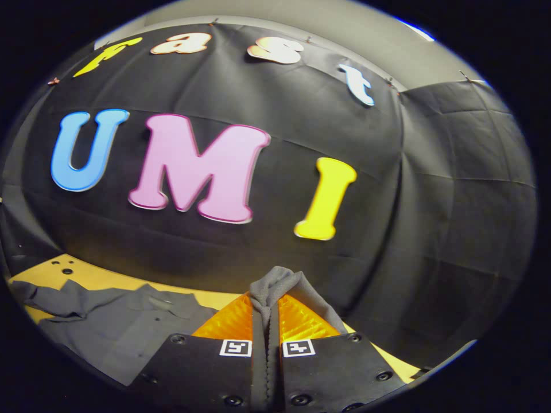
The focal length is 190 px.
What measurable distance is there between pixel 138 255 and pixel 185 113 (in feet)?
1.672

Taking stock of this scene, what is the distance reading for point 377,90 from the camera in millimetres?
626

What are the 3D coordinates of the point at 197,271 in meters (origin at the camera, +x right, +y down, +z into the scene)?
(-0.247, 0.235, 0.520)

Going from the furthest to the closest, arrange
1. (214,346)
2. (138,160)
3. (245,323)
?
(138,160), (245,323), (214,346)

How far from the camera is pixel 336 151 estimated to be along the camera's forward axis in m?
0.575

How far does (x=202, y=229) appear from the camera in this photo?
1.612 feet

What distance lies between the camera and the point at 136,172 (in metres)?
0.391

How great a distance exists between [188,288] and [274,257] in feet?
1.067

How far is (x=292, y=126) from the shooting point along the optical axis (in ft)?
1.679

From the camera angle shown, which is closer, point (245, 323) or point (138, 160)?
point (245, 323)

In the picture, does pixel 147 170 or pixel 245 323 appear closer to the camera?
pixel 245 323

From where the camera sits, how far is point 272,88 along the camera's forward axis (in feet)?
1.542

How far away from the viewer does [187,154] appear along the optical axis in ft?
1.410

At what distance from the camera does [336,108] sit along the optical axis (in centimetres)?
55.0

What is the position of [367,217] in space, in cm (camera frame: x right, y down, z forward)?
(36.9, 4.6, 67.6)

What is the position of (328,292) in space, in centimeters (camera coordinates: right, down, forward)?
(23.8, 42.2, 70.3)

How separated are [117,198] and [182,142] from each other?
10.50 inches

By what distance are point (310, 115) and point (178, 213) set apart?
0.524m

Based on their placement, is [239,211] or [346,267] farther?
[346,267]

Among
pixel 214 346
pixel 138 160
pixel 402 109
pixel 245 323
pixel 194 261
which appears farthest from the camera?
pixel 402 109

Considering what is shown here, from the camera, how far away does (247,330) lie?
75 millimetres

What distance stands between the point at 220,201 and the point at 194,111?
30.4 centimetres

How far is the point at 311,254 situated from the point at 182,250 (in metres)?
0.438
